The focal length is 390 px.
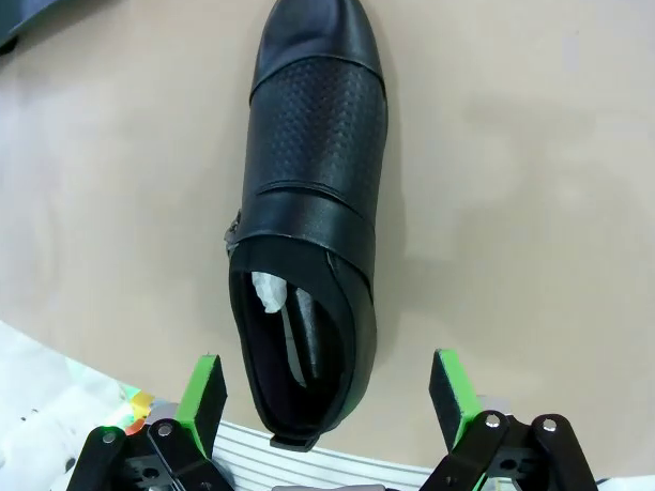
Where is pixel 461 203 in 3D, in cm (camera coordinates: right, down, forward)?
(8.2, -2.6, 22.7)

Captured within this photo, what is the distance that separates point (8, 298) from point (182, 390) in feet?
1.21

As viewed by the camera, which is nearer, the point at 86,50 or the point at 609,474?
the point at 609,474

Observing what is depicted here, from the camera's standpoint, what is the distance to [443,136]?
220 millimetres

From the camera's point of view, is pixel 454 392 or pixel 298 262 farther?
pixel 298 262

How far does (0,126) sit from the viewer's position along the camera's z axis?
363 mm

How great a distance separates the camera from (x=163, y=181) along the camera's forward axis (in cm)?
29.3

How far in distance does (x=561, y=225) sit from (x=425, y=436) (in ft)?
0.63

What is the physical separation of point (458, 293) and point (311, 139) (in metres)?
0.14

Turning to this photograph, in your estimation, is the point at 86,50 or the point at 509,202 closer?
the point at 509,202

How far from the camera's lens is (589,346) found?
220 millimetres

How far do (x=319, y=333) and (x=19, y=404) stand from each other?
1.988 ft

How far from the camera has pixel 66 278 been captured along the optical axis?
37.3cm

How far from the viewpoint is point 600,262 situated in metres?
0.21

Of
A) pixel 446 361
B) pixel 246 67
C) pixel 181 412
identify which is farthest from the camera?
pixel 246 67

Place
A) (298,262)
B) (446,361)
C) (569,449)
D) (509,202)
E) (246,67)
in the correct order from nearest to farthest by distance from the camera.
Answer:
1. (569,449)
2. (446,361)
3. (298,262)
4. (509,202)
5. (246,67)

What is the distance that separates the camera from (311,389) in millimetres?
212

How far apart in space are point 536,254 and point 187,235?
25.5cm

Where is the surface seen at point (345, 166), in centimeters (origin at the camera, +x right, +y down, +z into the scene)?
(0.9, -3.8, 18.4)

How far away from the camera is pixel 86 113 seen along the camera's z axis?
30.4cm

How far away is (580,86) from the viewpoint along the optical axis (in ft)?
0.60

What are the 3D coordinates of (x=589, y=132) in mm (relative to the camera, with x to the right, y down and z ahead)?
(157, -69, 190)

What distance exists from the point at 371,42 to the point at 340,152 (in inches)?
2.84
